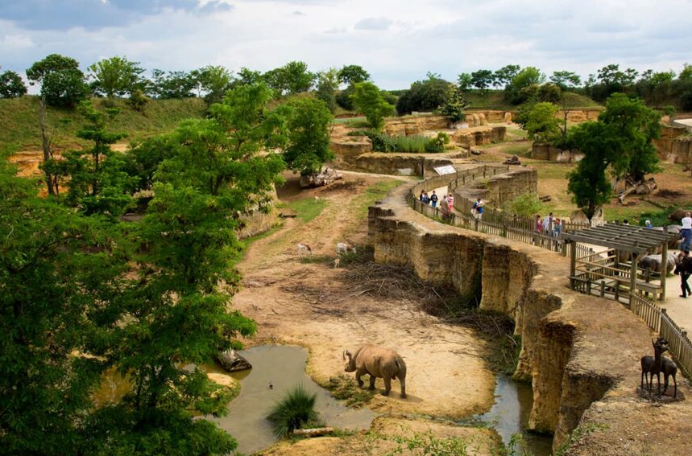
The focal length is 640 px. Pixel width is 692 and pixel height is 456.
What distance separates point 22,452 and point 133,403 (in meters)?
2.77

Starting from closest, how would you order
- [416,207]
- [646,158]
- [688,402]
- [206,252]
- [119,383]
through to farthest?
1. [688,402]
2. [206,252]
3. [119,383]
4. [416,207]
5. [646,158]

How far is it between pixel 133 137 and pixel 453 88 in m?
44.6

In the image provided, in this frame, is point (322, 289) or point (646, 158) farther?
point (646, 158)

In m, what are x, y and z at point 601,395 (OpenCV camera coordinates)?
(4.84, 3.18, 12.24)

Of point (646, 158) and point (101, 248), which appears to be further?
point (646, 158)

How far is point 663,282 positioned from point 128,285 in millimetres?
13371

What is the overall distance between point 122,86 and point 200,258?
180 feet

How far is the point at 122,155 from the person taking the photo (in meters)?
33.9

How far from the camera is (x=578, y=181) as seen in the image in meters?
30.4

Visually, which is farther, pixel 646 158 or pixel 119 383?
pixel 646 158

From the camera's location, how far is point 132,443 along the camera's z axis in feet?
38.2

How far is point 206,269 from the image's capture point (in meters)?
13.6

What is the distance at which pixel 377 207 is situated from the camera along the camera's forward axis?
31640mm

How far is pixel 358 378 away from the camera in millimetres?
18514

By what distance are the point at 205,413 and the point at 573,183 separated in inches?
902

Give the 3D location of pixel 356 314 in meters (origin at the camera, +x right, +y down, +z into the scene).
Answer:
(0.40, 3.28, 24.45)

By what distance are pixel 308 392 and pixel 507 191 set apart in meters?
24.4

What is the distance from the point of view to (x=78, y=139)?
49825mm

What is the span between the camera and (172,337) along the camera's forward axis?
1270 centimetres

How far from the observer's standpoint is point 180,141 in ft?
59.4

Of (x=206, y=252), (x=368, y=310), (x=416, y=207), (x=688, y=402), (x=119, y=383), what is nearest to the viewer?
(x=688, y=402)

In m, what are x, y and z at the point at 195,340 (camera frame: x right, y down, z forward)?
(-2.98, 2.23, 12.72)
